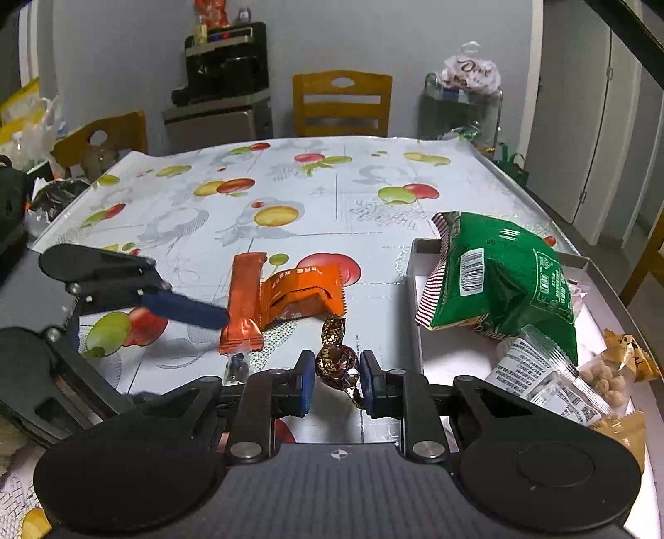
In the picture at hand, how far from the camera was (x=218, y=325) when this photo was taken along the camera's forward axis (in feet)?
0.663

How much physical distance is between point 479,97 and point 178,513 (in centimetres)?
143.8

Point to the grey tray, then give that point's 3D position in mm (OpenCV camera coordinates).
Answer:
(412, 287), at (54, 3, 222)

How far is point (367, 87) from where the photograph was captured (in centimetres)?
111.9

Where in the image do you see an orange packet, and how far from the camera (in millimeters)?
(303, 290), 229 millimeters

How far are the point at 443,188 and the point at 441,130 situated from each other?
107.6 cm

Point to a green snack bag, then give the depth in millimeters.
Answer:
[498, 270], 168 millimeters

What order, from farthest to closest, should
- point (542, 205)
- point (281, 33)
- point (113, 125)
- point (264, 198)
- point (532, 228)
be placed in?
1. point (542, 205)
2. point (281, 33)
3. point (113, 125)
4. point (264, 198)
5. point (532, 228)

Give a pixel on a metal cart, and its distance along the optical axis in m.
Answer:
[461, 112], 1.207 m

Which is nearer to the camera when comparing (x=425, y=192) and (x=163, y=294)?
(x=163, y=294)

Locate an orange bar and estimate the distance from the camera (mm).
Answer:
[243,303], 233 mm

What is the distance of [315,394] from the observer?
0.613 feet

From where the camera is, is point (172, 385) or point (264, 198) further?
point (264, 198)

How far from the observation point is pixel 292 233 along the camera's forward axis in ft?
1.094

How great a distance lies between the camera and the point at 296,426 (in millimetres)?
169

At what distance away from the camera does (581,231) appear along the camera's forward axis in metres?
1.844

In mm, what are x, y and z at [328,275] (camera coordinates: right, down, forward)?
(-9, -6, 248)

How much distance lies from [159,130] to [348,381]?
165.4 centimetres

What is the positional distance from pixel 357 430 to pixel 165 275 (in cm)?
24.1

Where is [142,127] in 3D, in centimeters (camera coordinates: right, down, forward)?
(-51.0, -40.4, 60.7)

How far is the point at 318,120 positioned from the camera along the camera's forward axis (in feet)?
4.214

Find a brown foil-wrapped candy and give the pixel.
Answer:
(334,359)

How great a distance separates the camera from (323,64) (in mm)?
1170
